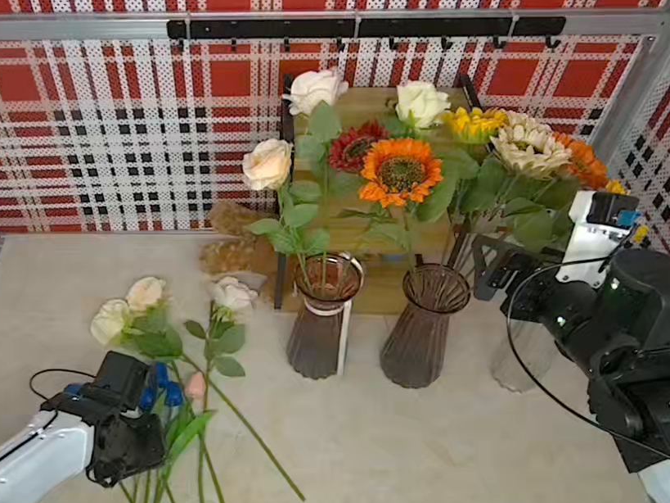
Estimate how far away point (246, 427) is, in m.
0.968
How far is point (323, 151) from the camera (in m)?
0.828
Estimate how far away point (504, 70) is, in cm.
100.3
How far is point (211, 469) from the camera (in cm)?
92.3
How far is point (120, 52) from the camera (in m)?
0.974
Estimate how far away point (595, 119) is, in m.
1.069
